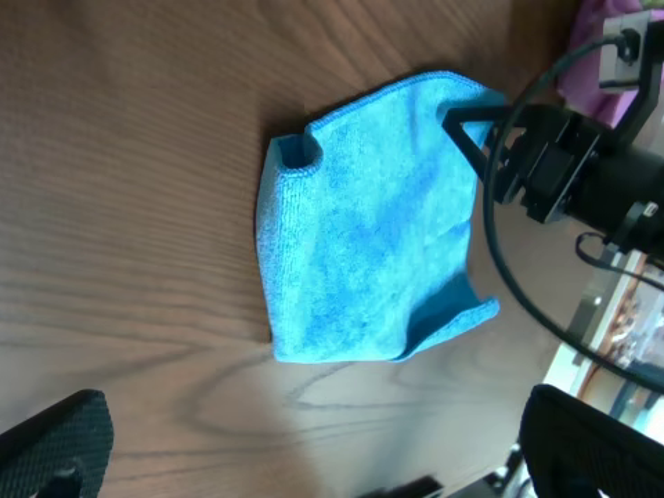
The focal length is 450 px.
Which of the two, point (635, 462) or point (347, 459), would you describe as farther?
point (347, 459)

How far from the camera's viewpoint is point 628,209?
0.274m

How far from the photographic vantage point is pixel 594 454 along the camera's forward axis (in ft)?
0.225

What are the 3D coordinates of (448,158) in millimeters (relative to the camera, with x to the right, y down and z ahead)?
(97, -76, 381)

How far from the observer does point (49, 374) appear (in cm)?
20.9

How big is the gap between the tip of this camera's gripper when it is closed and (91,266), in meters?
0.157

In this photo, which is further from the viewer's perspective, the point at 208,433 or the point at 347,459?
the point at 347,459

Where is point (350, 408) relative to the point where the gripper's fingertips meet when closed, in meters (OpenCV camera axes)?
(0.023, 0.115, 0.325)

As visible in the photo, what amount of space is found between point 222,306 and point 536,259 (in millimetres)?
502

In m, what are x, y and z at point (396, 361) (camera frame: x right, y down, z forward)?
(0.060, 0.106, 0.427)

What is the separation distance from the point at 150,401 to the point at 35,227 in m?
0.124

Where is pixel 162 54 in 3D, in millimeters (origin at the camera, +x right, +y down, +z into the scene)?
(-76, -87, 197)

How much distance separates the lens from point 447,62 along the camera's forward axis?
343mm

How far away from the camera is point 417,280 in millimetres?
417

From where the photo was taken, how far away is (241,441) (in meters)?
0.327

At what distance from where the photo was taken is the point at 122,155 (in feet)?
0.656

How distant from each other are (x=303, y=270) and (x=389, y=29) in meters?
0.164

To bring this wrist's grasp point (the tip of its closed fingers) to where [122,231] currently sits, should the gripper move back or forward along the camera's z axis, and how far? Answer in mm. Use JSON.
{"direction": "forward", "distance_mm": 117}

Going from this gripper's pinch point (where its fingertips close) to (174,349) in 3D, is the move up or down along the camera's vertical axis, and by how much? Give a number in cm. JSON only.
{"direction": "down", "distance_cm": 2.5}

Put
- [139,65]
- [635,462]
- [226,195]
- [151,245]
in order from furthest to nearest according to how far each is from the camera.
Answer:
[226,195] → [151,245] → [139,65] → [635,462]

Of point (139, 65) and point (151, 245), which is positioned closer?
point (139, 65)

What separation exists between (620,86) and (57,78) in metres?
0.329

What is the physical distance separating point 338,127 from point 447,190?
155 millimetres

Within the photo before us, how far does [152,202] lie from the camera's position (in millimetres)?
218

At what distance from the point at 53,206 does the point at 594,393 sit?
1275mm

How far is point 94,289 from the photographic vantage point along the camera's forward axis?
211 millimetres

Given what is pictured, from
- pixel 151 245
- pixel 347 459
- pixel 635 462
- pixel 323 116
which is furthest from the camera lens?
pixel 347 459
